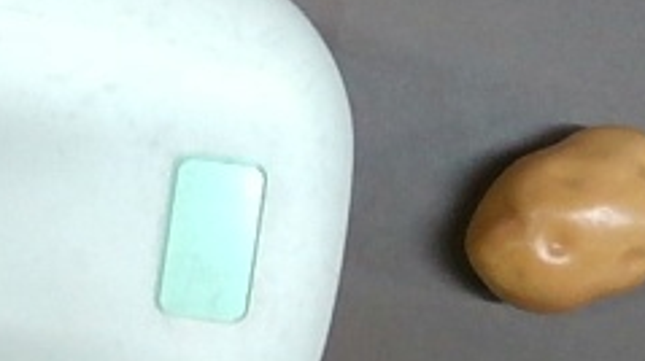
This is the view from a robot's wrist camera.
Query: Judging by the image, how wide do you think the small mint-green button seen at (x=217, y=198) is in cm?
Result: About 2.4 cm.
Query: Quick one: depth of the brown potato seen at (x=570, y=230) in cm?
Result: About 41.1 cm.
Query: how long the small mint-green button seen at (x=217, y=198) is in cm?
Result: About 4.4 cm.
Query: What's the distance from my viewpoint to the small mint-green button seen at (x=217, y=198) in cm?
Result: About 28.6 cm.
